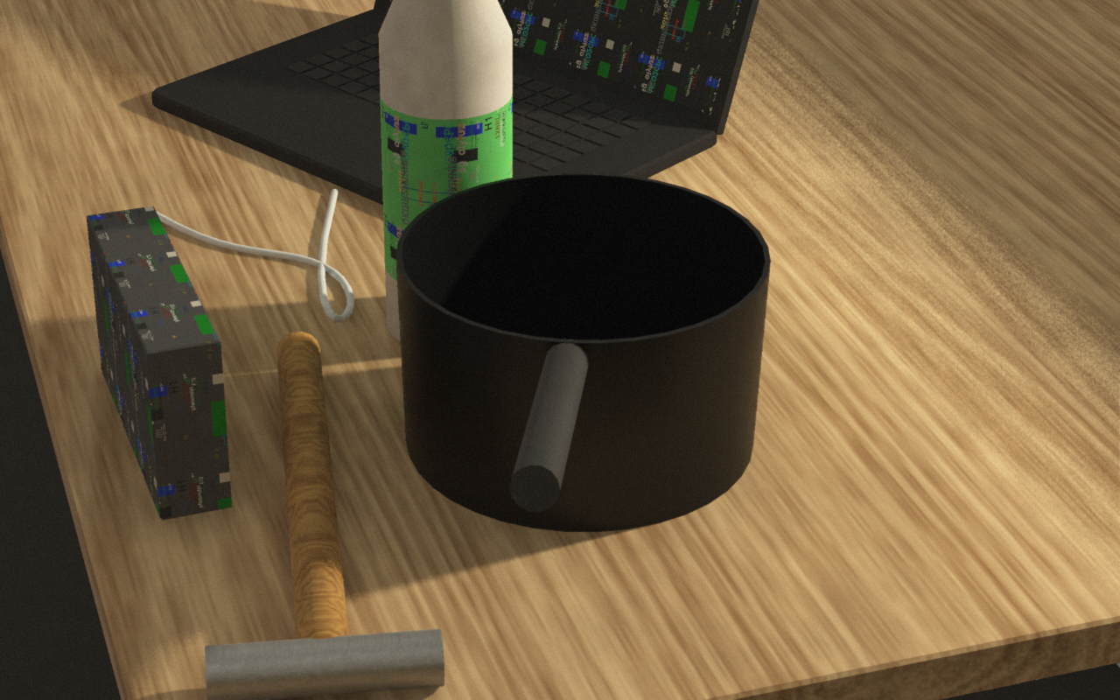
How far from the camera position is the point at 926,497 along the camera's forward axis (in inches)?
48.89

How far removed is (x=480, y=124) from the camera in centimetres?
130.7

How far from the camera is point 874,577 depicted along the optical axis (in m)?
1.18

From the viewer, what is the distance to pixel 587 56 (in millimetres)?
1696

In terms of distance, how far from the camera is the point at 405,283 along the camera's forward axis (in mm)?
1205

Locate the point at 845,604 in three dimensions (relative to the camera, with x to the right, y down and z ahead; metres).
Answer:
(0.143, 0.127, 1.156)

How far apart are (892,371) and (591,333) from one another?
0.18m

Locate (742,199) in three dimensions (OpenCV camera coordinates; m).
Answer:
(0.123, -0.102, 1.560)

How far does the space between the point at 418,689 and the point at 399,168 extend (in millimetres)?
353

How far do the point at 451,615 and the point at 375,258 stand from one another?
1.277 feet

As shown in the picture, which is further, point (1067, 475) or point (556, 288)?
point (556, 288)

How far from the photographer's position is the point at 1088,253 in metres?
1.50

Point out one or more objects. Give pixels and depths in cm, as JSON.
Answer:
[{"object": "box", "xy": [160, 362], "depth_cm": 116.8}, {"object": "pot", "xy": [584, 285], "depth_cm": 135.3}]

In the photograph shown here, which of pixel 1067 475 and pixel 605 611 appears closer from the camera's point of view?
pixel 605 611

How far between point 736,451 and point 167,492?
301mm

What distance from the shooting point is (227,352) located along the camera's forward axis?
136.9cm

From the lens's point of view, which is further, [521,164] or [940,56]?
[940,56]

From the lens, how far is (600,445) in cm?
118.1
